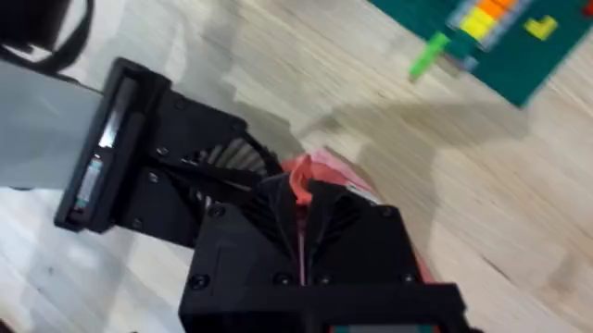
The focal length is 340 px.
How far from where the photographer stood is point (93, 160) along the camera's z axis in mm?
186

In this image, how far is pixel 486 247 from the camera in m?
0.28

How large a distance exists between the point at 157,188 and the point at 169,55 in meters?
0.17

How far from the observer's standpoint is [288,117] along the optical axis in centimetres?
30.2

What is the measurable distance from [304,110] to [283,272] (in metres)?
0.20

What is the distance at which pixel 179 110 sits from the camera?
202mm

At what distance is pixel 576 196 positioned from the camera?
26.6cm

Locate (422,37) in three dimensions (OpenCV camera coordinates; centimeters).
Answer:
(9.9, -10.2, 27.8)

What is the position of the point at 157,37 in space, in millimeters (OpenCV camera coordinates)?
(-135, -118, 320)

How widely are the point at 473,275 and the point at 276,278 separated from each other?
234 mm

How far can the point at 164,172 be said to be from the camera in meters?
0.20

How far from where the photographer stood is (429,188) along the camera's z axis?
0.28m

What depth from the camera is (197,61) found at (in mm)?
314

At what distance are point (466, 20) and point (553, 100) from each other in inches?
4.33

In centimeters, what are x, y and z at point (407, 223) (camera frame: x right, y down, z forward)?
(9.1, 5.3, 28.9)

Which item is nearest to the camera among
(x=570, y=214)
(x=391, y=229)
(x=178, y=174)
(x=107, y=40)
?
(x=391, y=229)

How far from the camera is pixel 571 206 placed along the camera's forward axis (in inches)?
10.50

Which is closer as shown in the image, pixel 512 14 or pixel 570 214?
pixel 512 14

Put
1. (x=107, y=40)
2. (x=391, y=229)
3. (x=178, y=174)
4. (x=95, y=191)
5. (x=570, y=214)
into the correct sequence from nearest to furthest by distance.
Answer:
1. (x=391, y=229)
2. (x=95, y=191)
3. (x=178, y=174)
4. (x=570, y=214)
5. (x=107, y=40)

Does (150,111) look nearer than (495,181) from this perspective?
Yes

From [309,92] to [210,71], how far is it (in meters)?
0.10

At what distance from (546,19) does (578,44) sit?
3.2cm
